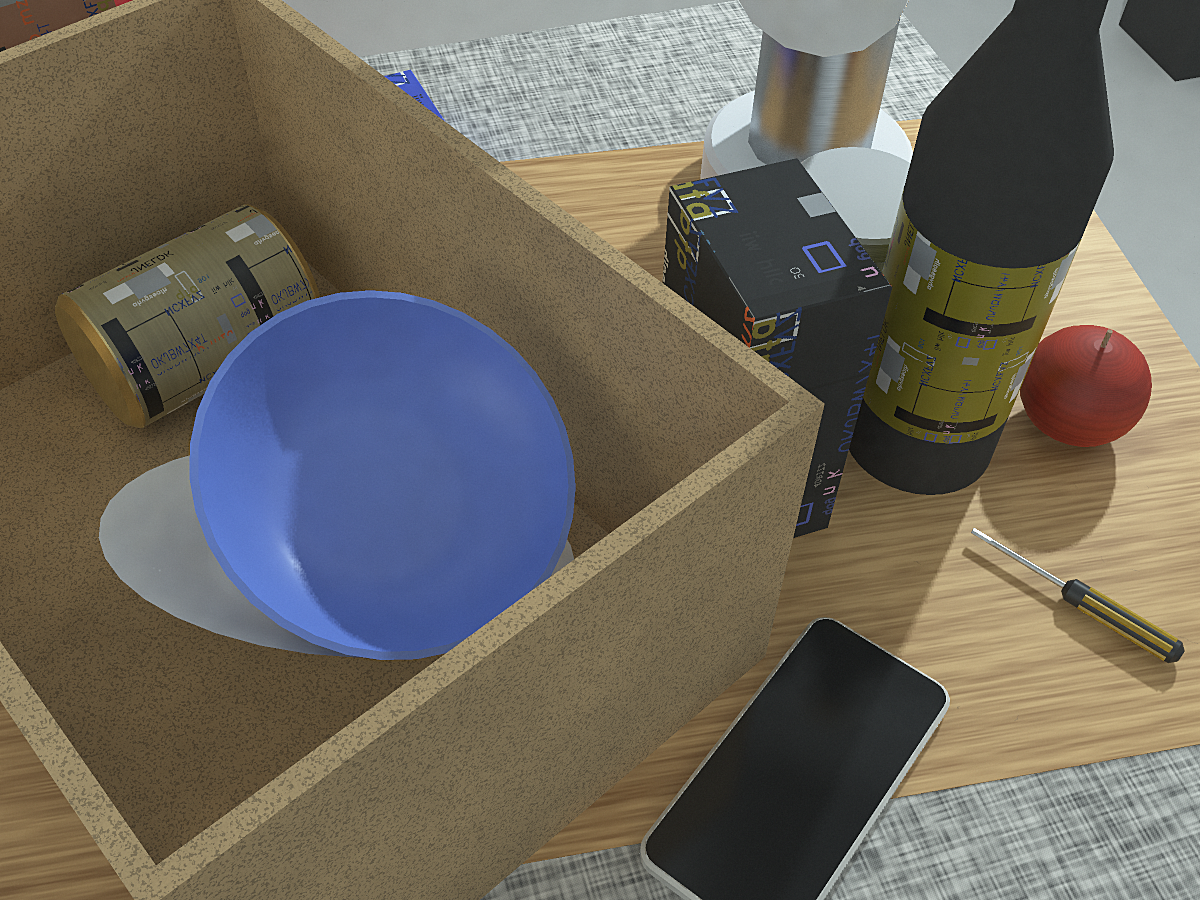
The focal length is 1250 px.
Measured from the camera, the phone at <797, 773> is 51.7 cm away.
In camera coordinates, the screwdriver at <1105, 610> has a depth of 56.7 cm.
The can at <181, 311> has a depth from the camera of 59.8 cm.
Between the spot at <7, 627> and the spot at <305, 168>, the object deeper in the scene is the spot at <305, 168>.
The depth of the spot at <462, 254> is 56.2 cm.
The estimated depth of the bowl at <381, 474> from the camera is 49.9 cm.
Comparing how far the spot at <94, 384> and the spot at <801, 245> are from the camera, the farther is the spot at <94, 384>.
